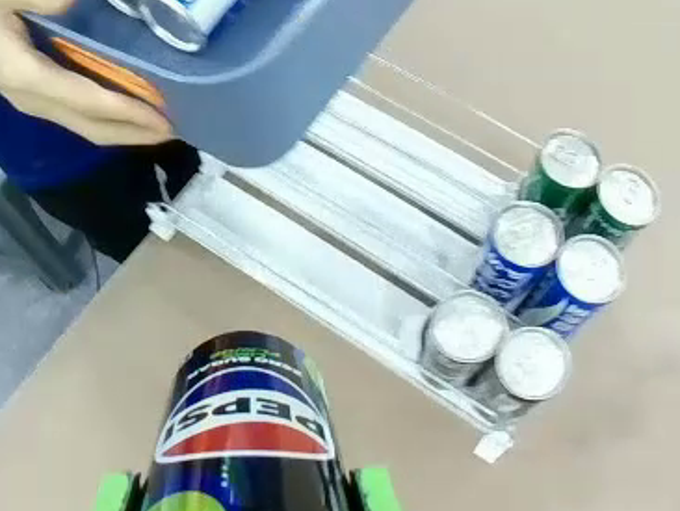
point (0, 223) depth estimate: 125.0 centimeters
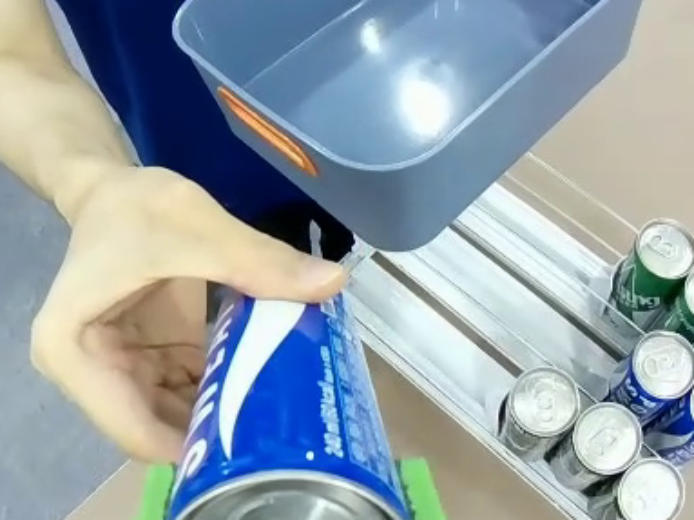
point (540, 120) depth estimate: 38.2 centimeters
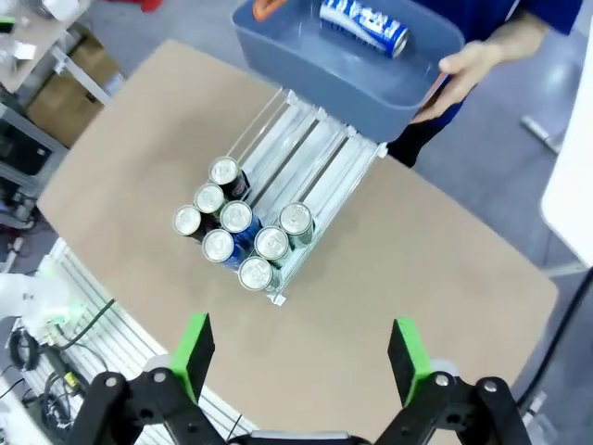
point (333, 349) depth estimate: 60.4 centimeters
